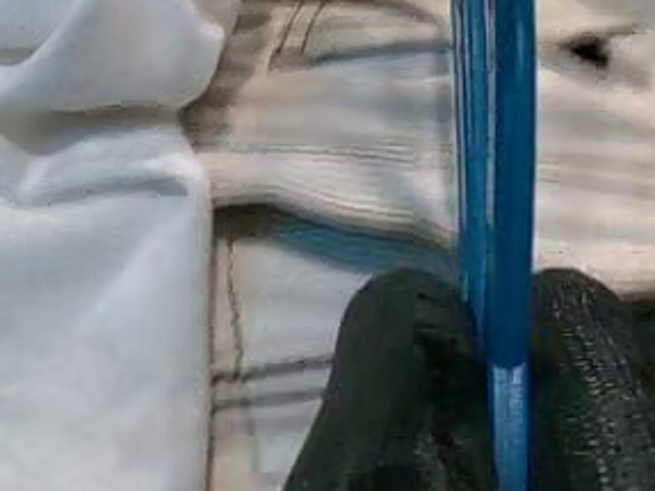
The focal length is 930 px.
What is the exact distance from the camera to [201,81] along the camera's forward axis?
19.8 centimetres

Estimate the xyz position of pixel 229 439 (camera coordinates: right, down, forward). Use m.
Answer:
(-0.020, 0.039, 0.190)

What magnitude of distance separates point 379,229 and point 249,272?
0.029 m

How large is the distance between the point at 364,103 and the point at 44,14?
0.070 metres

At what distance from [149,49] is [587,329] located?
0.449ft

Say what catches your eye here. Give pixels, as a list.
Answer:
- hanger [475, 49]

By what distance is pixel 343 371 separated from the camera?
0.080 m

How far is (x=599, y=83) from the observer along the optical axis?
0.224m

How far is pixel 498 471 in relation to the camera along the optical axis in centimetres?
7.0

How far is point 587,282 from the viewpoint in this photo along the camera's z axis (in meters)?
0.087

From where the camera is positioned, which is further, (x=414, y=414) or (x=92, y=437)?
(x=92, y=437)

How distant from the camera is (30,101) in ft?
0.628

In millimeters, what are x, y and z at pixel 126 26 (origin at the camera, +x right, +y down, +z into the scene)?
(-40, -44, 189)

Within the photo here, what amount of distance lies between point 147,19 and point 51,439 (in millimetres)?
86

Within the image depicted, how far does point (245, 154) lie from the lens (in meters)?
0.201

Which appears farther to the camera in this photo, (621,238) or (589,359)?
(621,238)

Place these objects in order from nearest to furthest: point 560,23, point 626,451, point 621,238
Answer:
point 626,451 → point 621,238 → point 560,23

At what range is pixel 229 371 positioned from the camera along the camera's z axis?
191 millimetres
